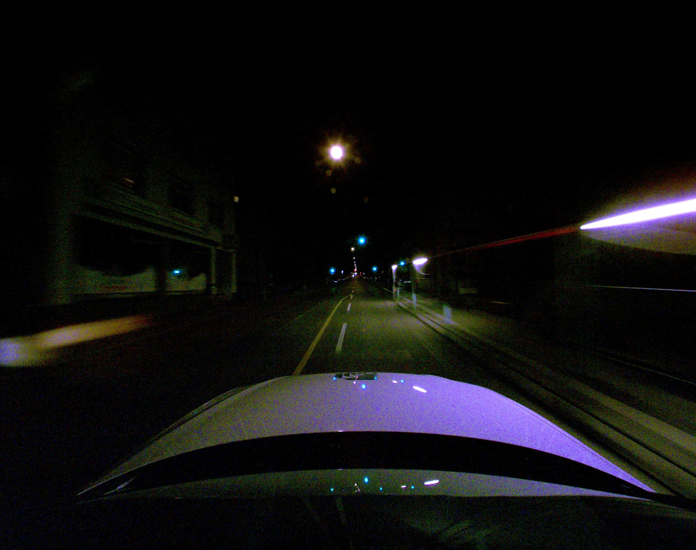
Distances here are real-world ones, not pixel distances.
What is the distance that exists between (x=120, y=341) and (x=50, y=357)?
1378 millimetres

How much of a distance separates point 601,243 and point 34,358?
25.1 meters

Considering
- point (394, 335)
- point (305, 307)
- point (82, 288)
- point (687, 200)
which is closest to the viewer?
point (687, 200)

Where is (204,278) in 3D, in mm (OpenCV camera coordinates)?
(-8034, 270, 14080)

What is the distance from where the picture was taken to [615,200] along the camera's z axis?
22171mm

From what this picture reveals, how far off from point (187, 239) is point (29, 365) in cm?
860

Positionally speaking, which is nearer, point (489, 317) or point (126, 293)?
point (489, 317)

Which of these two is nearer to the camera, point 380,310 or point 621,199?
point 380,310

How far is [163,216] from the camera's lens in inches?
427

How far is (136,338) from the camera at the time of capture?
711cm

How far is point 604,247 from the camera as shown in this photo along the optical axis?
53.8ft

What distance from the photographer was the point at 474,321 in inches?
311

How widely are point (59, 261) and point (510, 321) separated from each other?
12.8 m

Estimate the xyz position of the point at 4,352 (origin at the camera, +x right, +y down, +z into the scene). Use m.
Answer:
(-8.00, 1.79, 5.97)

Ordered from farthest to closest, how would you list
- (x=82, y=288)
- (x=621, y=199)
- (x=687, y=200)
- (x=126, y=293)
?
(x=621, y=199)
(x=126, y=293)
(x=82, y=288)
(x=687, y=200)

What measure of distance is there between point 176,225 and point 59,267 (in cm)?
510

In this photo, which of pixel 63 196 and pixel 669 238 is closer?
pixel 63 196

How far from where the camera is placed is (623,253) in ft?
53.7

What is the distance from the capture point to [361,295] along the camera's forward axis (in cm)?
2008

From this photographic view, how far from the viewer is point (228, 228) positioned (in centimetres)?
1667

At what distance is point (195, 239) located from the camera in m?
13.1

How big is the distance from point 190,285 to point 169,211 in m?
3.66

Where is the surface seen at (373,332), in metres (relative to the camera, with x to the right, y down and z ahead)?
(0.54, 1.55, 6.97)
